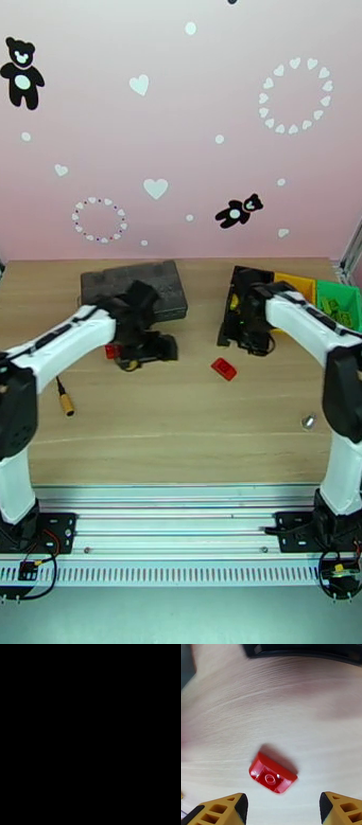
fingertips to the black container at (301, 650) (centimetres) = 1.6 right, then 11.1 up, then 5.8 forward
